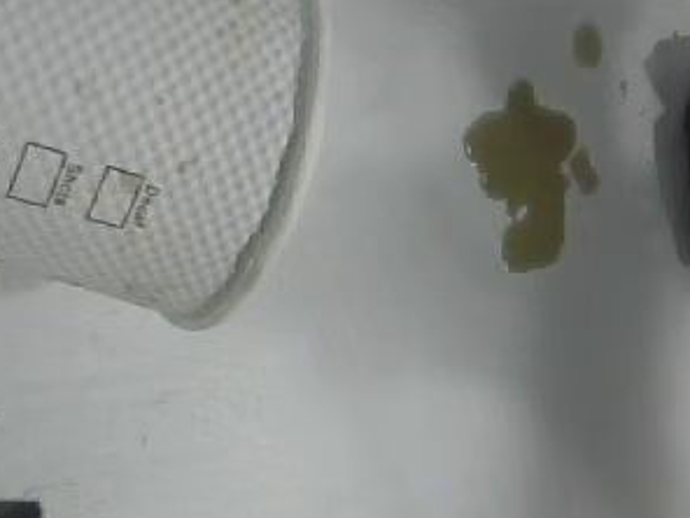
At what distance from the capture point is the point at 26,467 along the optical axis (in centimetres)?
30.2

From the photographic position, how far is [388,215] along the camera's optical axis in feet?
1.113

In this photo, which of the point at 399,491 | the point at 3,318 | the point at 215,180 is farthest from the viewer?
the point at 399,491

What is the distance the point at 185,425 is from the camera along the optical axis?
12.86 inches

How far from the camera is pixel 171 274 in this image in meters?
0.219

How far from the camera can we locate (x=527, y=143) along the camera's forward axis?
364 mm

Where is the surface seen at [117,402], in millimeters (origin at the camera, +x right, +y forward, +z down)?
(-58, 315, 37)

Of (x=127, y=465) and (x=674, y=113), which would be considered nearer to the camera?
(x=127, y=465)

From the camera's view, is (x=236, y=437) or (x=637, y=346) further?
(x=637, y=346)

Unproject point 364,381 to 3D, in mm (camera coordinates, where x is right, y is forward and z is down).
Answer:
(6, 344, 35)

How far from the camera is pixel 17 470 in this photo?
0.301 meters

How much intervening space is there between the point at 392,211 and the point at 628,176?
96mm

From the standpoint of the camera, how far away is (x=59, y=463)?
307 mm

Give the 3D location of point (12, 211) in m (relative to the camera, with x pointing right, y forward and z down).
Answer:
(-0.056, 0.212, -0.008)

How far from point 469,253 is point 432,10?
7.1 cm

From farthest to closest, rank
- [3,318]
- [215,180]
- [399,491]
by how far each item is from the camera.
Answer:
1. [399,491]
2. [3,318]
3. [215,180]

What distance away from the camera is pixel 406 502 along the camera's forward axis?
0.357 metres

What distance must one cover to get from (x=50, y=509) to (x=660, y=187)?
22.1 centimetres

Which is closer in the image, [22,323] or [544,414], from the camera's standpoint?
[22,323]

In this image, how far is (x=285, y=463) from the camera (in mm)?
340

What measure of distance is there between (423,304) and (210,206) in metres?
0.144

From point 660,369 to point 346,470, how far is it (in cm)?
13.2
